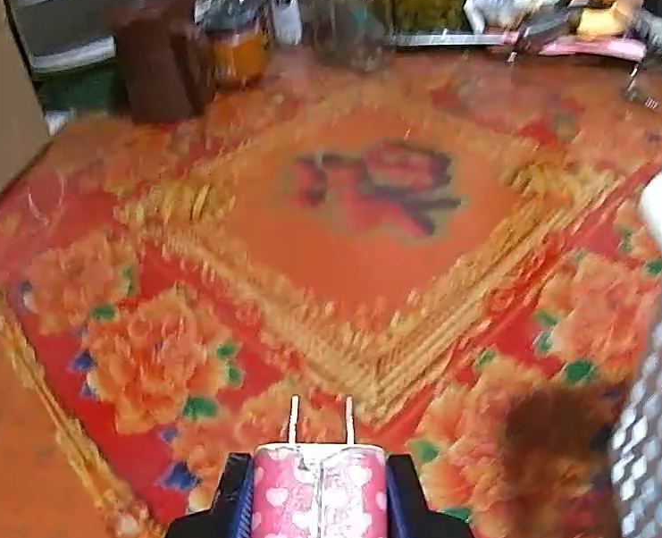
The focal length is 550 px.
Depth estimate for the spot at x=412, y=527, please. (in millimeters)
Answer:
approximately 87 mm
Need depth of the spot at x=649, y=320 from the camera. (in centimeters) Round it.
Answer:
approximately 27 cm
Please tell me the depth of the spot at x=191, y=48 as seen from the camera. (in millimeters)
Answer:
approximately 478 mm
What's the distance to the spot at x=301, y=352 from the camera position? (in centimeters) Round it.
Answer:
approximately 28 cm
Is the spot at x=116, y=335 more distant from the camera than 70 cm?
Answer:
nope
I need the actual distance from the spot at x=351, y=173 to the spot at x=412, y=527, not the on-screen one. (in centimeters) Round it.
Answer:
approximately 34 cm
